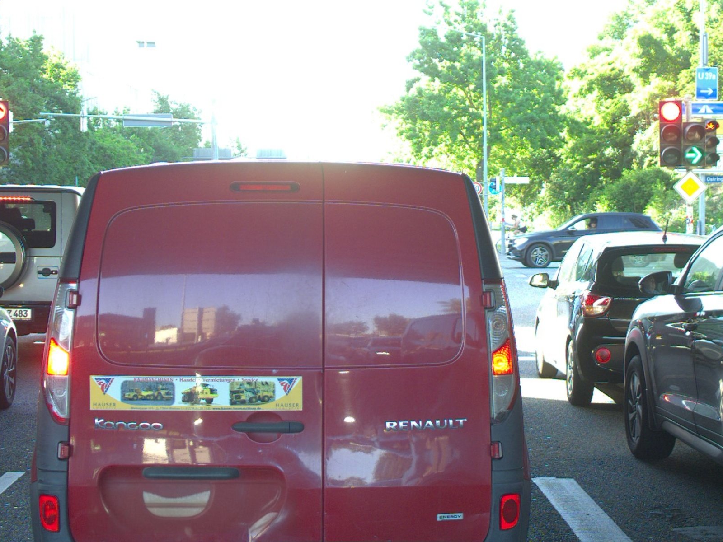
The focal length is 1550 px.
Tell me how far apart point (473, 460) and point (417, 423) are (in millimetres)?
220

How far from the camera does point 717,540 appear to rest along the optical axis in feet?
25.4

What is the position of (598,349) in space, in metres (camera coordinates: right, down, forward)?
(1.95, 0.65, 12.78)

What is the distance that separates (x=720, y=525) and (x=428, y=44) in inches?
2714

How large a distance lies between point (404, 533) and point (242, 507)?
0.54 metres

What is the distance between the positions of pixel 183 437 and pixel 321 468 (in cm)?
46

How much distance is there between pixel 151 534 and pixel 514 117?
223 ft

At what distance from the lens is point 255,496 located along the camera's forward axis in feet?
16.7

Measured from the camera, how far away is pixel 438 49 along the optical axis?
75.6 metres

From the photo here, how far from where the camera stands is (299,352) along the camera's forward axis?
5050 millimetres

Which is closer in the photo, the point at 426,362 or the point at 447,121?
the point at 426,362

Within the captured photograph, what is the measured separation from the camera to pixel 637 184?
258 ft

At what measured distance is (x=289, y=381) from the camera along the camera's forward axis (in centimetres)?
504

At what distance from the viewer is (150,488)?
5.08 m

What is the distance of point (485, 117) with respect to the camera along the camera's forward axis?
239ft

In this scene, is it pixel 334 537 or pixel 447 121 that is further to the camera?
pixel 447 121

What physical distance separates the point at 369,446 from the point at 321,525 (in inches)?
11.9

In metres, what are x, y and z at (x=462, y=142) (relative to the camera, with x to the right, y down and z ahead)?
(4.90, -6.21, 75.27)

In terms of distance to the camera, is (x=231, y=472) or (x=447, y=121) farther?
(x=447, y=121)

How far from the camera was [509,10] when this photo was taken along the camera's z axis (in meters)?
72.4

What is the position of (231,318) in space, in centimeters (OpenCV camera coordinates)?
(-43, 15, 509)
